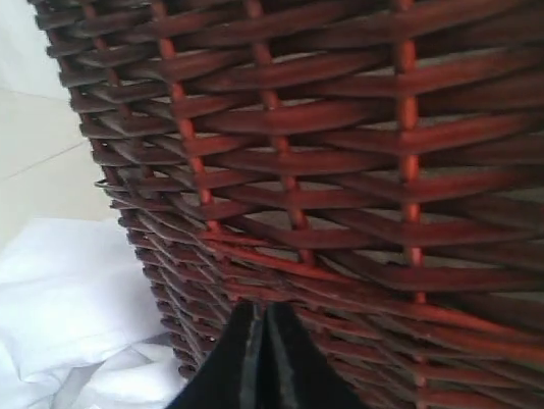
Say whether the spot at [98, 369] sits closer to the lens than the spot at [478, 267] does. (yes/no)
No
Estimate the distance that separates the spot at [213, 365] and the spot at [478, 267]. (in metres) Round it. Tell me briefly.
The spot at [213, 365] and the spot at [478, 267] are 0.08 m apart.
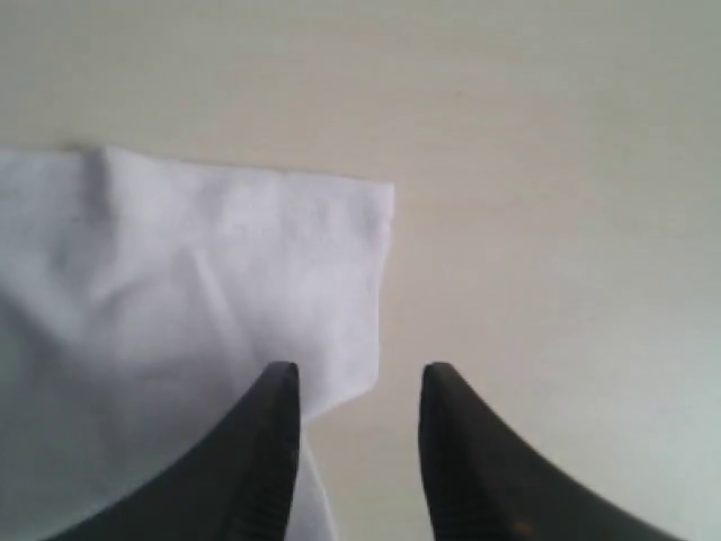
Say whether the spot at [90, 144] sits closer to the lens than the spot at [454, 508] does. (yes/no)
No
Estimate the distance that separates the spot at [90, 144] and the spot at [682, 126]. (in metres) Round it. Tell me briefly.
The spot at [90, 144] and the spot at [682, 126] are 0.18 m apart.
